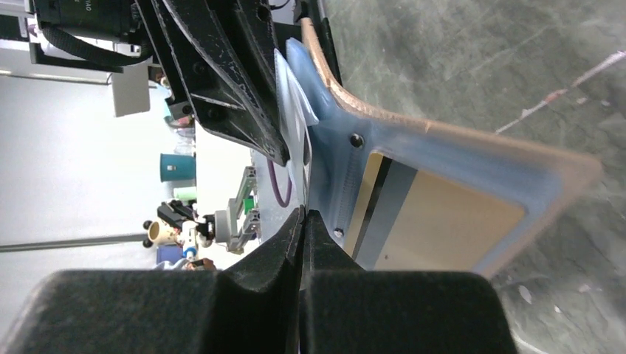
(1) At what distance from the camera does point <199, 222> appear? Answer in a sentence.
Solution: The camera sees point <199, 222> at a depth of 104.9 centimeters.
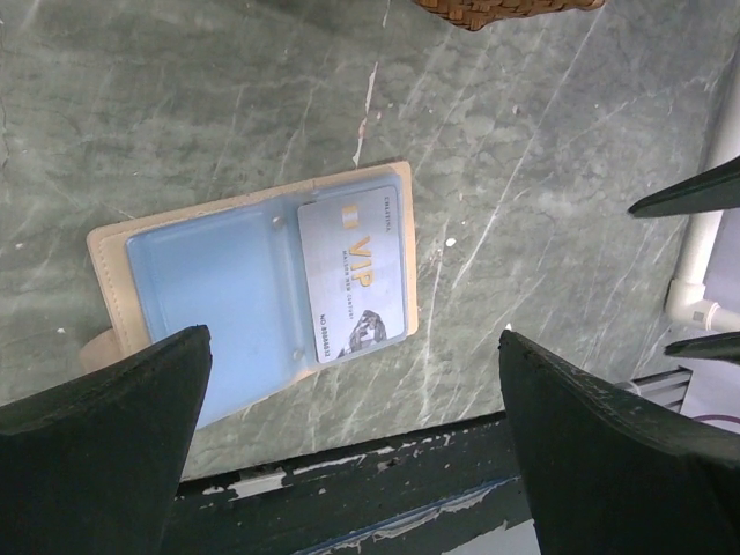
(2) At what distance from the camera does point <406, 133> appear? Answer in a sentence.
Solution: The camera sees point <406, 133> at a depth of 27.0 centimeters.
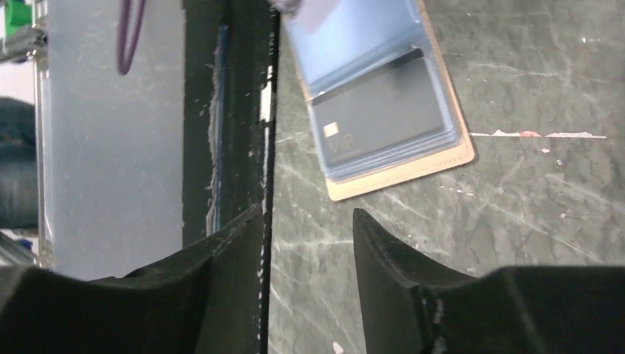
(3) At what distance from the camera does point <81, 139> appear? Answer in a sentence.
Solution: The camera sees point <81, 139> at a depth of 48.3 centimeters.
